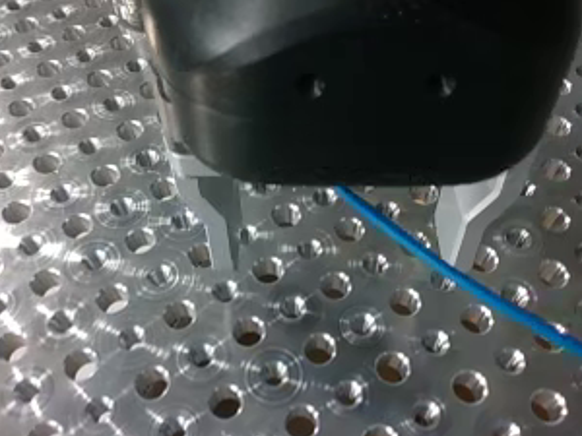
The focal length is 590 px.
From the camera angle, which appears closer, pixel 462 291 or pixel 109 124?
pixel 462 291

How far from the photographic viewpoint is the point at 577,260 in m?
0.17

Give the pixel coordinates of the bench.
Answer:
(24,301)

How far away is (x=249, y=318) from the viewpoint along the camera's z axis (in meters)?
0.17

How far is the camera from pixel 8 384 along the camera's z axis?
0.15 meters

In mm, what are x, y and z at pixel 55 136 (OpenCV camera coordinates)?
(-79, -27, 201)

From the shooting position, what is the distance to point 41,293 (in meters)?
0.17

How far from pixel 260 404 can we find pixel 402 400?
3.7cm

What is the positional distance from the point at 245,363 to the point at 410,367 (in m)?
0.04

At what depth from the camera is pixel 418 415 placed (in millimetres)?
151

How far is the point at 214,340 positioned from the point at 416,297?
0.06 meters

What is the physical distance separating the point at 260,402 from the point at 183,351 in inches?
1.00

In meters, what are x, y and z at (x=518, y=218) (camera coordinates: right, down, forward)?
(0.071, 0.000, 0.183)

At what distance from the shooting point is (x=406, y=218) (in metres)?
0.18

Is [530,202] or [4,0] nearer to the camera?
[530,202]

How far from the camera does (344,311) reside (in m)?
0.17

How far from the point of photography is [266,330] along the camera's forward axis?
0.533 feet

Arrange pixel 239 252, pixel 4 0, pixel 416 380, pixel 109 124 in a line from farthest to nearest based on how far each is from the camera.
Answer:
pixel 4 0
pixel 109 124
pixel 239 252
pixel 416 380
